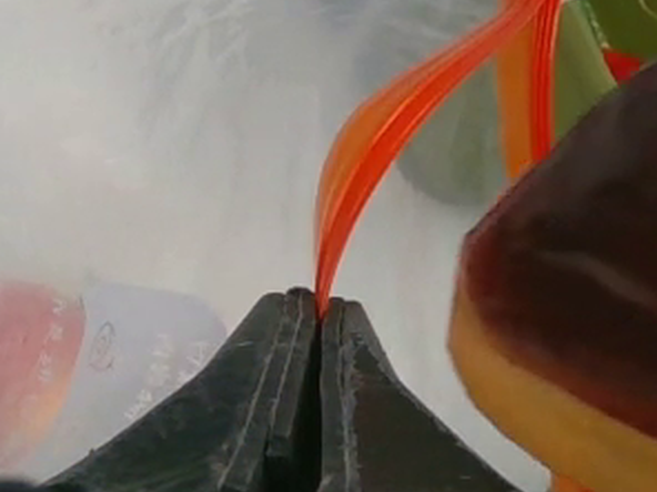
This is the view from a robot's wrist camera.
[INFO] further back: pixel (136, 386) or pixel (52, 41): Pixel (52, 41).
[INFO] pixel (258, 16) compared to pixel (129, 337), nearer: Pixel (129, 337).
[INFO] camera-to-pixel (294, 393) distance: 10.9 centimetres.
[INFO] range to pixel (329, 318): 13.3 centimetres.
[INFO] spatial distance pixel (294, 393) to pixel (329, 318): 2.5 centimetres.
